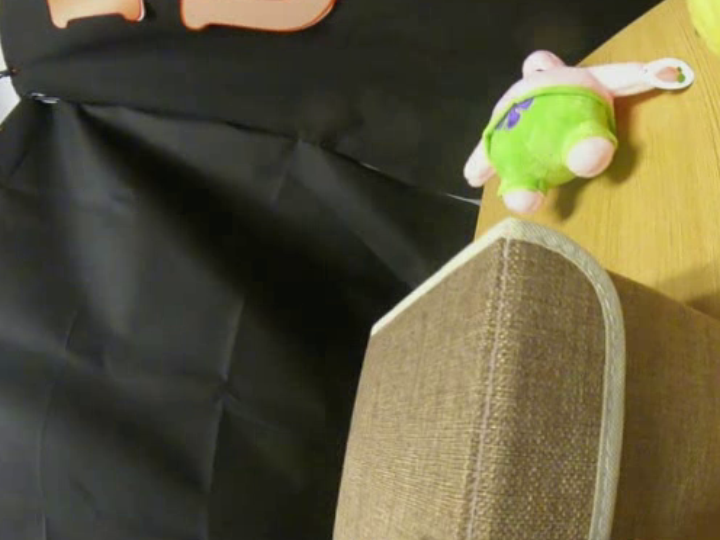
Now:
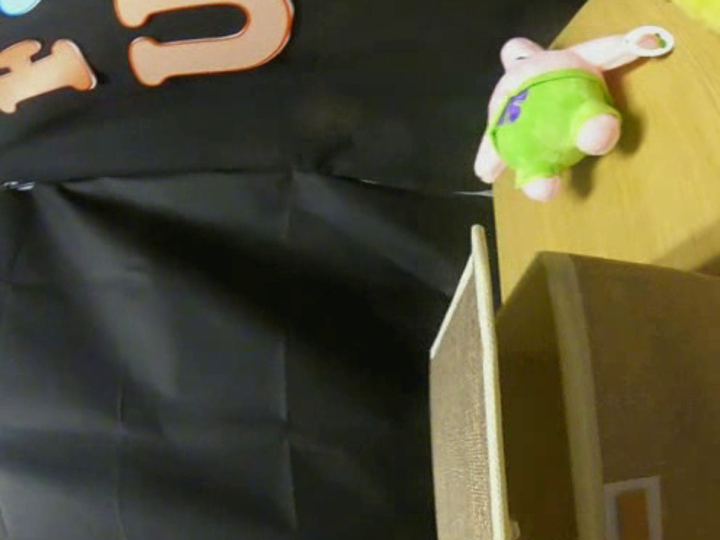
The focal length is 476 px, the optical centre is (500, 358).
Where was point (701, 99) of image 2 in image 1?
[703, 139]
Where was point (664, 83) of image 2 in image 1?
[671, 117]
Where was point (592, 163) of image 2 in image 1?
[580, 185]
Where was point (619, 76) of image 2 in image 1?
[629, 103]
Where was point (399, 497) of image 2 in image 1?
[314, 481]
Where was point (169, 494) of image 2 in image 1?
[94, 432]
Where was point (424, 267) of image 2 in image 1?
[400, 262]
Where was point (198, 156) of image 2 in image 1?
[214, 105]
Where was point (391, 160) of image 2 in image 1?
[397, 148]
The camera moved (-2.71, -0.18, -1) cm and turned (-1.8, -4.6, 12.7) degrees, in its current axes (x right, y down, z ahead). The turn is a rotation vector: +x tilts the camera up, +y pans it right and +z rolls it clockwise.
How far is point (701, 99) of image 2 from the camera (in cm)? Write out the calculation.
Same point in image 1: (703, 139)
Lens distortion: too large to triangulate
Depth by eye ≈ 30.6 cm
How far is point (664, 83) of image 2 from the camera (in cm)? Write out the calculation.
Same point in image 1: (671, 117)
Lens distortion: too large to triangulate
Depth by eye ≈ 34.1 cm
